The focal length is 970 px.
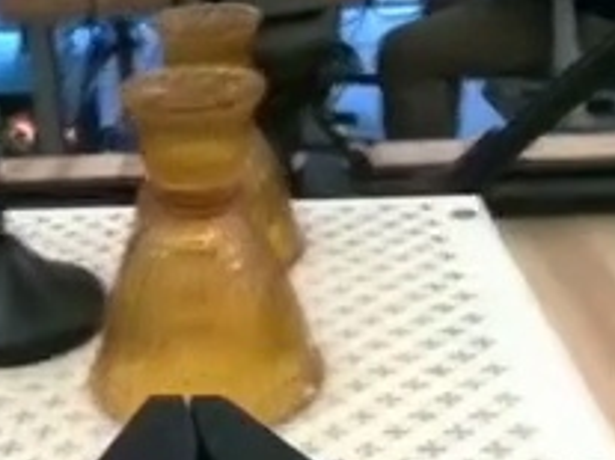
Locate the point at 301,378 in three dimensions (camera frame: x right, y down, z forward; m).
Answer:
(-0.003, 0.044, 0.286)

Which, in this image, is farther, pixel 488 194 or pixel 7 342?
pixel 488 194

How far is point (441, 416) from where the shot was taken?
0.282m

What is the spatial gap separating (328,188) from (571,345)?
0.250 meters

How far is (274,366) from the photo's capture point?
28.1 cm

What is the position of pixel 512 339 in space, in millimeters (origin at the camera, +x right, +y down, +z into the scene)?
(63, 35, 324)

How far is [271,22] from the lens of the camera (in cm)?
72.8

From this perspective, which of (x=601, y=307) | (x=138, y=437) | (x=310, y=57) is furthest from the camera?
(x=310, y=57)

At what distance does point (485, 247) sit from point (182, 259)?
154 millimetres

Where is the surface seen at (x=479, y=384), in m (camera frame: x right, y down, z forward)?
(0.049, 0.046, 0.298)

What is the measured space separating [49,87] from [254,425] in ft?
7.640

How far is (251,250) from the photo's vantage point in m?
0.288

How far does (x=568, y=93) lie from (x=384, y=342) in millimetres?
521

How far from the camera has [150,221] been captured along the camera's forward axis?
28.7 centimetres

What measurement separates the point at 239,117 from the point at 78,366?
3.85 inches

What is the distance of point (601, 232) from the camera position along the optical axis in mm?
797

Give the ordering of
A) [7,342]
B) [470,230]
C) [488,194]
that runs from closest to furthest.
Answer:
[7,342] < [470,230] < [488,194]

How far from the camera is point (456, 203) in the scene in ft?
1.436

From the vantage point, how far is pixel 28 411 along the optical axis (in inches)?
11.15

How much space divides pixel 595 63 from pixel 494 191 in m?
0.121

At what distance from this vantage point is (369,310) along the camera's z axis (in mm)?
346

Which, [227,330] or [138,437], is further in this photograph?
[227,330]
